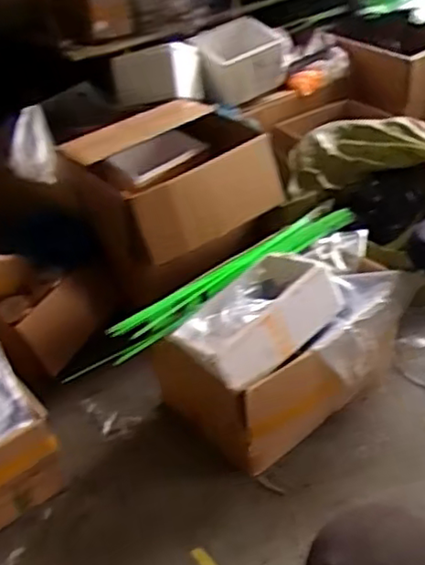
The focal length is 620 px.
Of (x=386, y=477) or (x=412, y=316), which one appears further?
(x=412, y=316)

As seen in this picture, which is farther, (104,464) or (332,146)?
(332,146)

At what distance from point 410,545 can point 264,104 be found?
2.004m

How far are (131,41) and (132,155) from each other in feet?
1.842

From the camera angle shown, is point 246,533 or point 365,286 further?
point 365,286

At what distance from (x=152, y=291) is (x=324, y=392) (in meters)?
0.683

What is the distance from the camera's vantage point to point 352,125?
2103mm

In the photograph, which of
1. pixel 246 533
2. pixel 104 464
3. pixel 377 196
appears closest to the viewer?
pixel 246 533

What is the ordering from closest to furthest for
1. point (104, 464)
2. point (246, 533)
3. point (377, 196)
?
point (246, 533) < point (104, 464) < point (377, 196)

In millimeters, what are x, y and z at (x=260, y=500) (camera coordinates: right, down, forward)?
(123, 554, 1509)

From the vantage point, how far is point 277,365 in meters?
1.486

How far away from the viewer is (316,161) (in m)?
2.070

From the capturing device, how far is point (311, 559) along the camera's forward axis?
0.934 m

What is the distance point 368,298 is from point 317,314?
16.9cm

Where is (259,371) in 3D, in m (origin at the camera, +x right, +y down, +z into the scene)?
(0.113, 0.216, 1.469)

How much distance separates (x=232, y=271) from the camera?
174.2 centimetres

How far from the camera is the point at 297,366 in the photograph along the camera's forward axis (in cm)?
151.0

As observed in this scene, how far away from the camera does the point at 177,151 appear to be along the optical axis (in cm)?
212.8

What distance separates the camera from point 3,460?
58.96 inches

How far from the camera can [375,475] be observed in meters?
1.529

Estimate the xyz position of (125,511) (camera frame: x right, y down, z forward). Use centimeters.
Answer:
(-22.4, 58.8, 153.1)

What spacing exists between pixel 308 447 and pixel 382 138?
1014 mm

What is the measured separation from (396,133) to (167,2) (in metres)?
1.008
